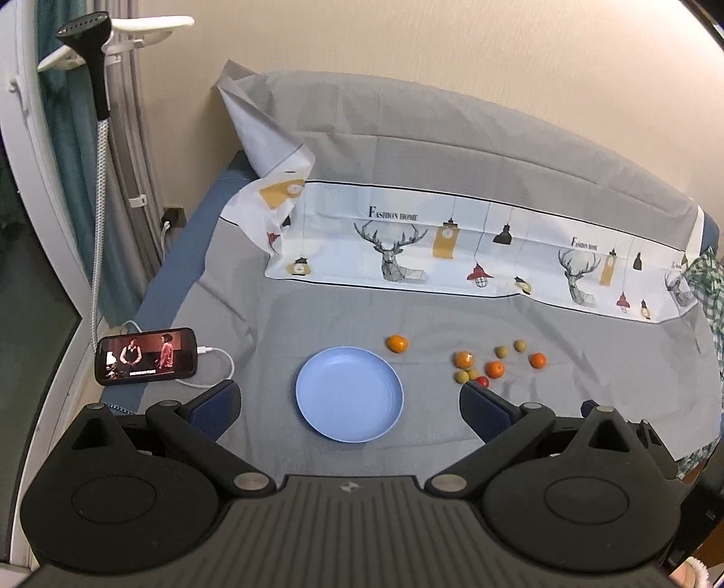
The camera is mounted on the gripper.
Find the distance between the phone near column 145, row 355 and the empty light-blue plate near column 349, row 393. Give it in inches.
Roughly 13.7 inches.
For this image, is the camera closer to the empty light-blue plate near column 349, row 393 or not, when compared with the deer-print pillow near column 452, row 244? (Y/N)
Y.
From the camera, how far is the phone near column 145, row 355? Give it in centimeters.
Roughly 38.9 centimeters.
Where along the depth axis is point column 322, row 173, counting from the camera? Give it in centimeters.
Roughly 72.9 centimeters.
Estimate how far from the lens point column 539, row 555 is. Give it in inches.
Roughly 1.4 inches.
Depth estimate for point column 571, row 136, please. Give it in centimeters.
Roughly 66.5 centimeters.
